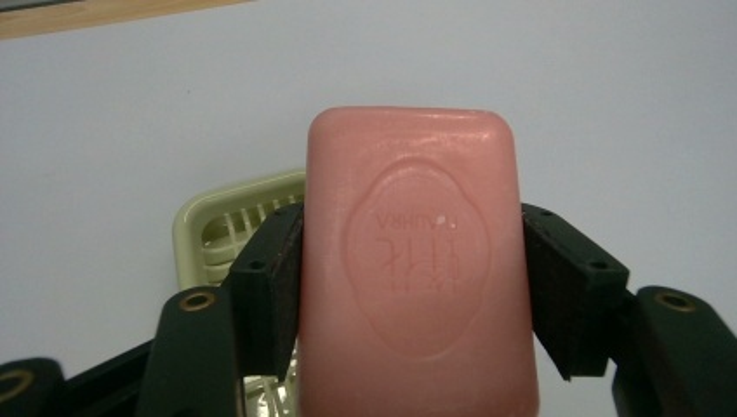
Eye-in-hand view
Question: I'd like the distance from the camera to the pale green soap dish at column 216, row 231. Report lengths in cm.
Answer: roughly 19.7 centimetres

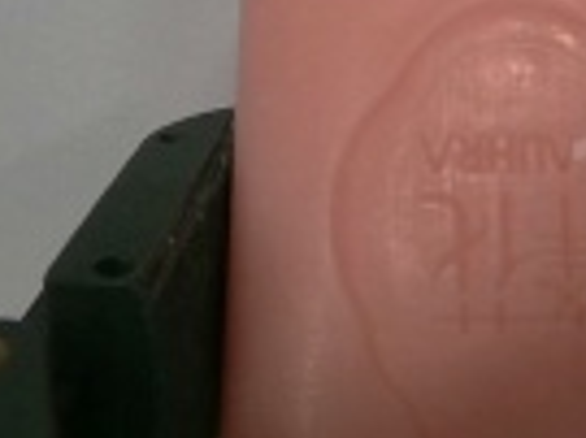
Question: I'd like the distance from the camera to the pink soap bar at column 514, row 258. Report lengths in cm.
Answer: roughly 7.1 centimetres

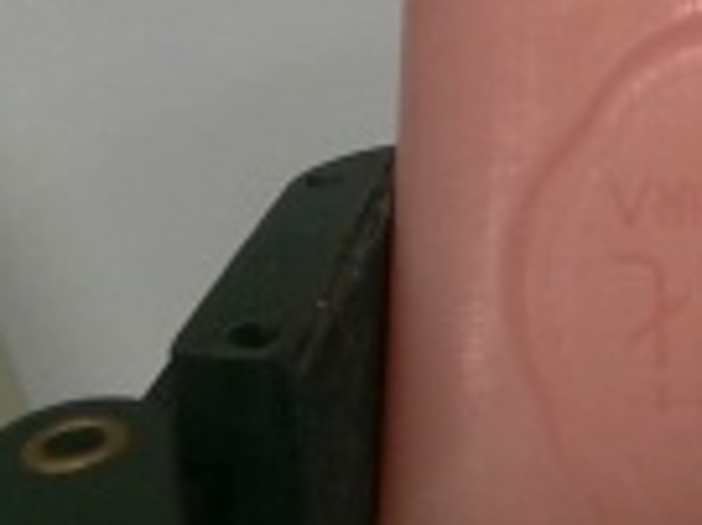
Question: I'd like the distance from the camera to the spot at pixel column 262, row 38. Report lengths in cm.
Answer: roughly 22.9 centimetres

